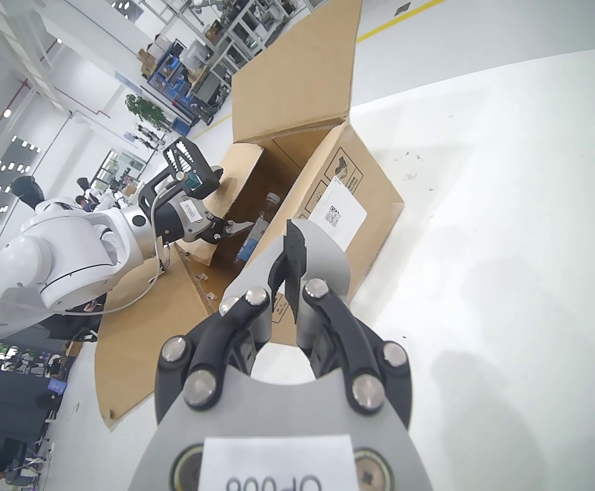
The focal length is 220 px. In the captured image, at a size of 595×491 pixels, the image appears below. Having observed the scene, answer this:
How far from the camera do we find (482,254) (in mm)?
221

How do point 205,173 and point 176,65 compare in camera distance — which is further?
point 176,65

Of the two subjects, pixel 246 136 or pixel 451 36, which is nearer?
pixel 246 136

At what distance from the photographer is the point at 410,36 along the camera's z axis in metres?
1.470

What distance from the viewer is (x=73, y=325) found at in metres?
1.862

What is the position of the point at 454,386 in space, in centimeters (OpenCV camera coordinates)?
(15.0, 13.9, 19.0)

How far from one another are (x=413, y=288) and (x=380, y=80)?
176.5 centimetres

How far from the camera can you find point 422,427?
0.619 feet

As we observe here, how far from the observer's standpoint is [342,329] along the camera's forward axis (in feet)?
0.235

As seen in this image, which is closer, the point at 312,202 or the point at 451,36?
the point at 312,202

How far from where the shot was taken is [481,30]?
3.553ft

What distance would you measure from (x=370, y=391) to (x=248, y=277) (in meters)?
0.061

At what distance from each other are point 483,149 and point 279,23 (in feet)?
17.983

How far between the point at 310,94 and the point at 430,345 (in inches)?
11.21

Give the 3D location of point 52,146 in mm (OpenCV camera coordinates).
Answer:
(-5854, -2183, 4989)

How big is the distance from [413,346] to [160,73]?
6656 millimetres

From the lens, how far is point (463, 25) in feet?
3.882

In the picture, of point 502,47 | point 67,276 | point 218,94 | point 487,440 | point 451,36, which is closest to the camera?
point 487,440

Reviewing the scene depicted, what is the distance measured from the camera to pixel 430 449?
0.177 metres

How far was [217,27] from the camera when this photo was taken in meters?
4.033

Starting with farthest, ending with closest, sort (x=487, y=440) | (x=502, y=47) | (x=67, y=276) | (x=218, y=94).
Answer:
(x=218, y=94), (x=502, y=47), (x=67, y=276), (x=487, y=440)

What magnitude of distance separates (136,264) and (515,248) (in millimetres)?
421

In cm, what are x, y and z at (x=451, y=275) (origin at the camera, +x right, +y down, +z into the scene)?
(17.5, 4.3, 23.4)
